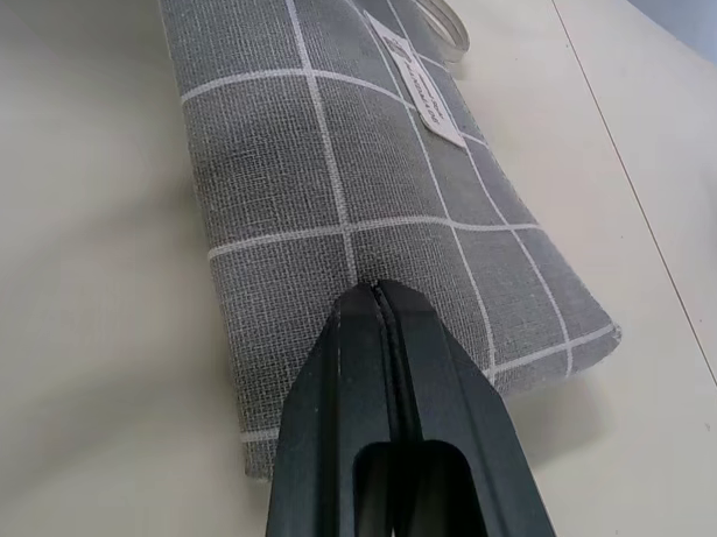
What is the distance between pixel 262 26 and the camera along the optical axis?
11.1 centimetres

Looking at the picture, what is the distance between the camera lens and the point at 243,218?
10.0 centimetres

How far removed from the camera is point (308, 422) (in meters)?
0.06

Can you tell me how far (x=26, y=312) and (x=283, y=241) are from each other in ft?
0.19

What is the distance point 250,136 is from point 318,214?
0.078 feet

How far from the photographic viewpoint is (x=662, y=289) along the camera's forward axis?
0.27 metres

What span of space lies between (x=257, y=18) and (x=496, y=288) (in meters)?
0.09

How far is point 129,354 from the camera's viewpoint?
105 mm

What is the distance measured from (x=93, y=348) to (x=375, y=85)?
9.6cm

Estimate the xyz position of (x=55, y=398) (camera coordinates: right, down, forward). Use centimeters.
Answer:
(-6.3, 2.7, 9.4)

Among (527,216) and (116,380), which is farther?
(527,216)

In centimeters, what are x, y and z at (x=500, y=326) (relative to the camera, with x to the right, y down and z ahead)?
(3.6, 1.5, 11.8)

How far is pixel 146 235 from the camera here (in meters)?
0.12

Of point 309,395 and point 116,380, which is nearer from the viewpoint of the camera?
point 309,395

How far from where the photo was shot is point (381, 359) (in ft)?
0.23

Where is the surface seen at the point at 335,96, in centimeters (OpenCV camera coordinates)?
(-0.6, -4.2, 11.2)

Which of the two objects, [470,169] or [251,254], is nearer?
[251,254]

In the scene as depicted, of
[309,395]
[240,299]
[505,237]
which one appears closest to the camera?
[309,395]

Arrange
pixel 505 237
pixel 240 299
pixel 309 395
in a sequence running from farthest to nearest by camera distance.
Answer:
pixel 505 237 > pixel 240 299 > pixel 309 395

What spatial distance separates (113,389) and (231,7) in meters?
0.10

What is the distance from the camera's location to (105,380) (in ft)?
0.33

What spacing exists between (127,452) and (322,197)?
6.8 centimetres

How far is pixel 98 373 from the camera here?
100mm
